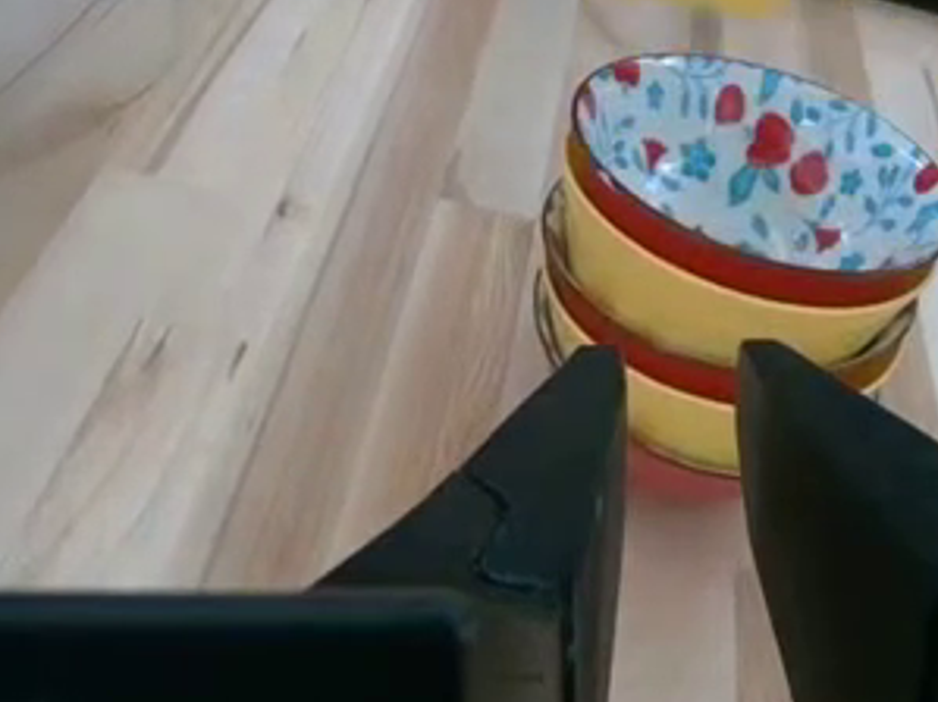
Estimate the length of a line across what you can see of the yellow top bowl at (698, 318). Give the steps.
Real size ≈ 8.8 cm
Opposite edges: (569, 244), (868, 340)
Apparent size = sqrt((868 - 569)^2 + (340 - 244)^2) = 314 px
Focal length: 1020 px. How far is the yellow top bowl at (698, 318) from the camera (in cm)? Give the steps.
Distance = focal length * real size / apparent size = 1020 * 8.8 / 314 = 28.6 cm
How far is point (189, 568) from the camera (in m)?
0.297
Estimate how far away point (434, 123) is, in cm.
47.6
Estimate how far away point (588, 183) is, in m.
0.285
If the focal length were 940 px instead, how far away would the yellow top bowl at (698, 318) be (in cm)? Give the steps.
Distance = focal length * real size / apparent size = 940 * 8.8 / 314 = 26.3 cm
